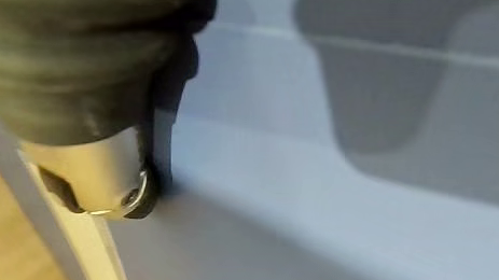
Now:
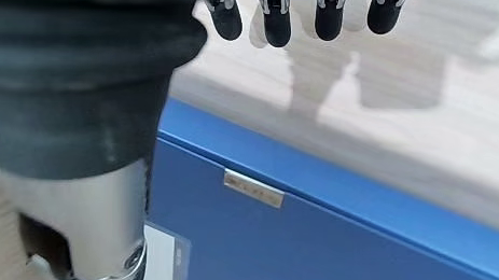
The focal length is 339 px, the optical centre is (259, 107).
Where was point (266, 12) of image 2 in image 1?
moved
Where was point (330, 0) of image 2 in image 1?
moved
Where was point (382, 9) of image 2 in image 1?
moved
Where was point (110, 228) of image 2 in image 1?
on the gripper
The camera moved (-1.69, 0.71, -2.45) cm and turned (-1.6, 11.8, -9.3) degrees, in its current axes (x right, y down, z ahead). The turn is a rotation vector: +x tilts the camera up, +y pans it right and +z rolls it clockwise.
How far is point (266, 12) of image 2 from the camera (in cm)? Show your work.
Match in image 1: it moved, so can't triangulate
Depth ≈ 16.8 cm
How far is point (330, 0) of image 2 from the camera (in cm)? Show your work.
Match in image 1: it moved, so can't triangulate
Depth ≈ 16.1 cm
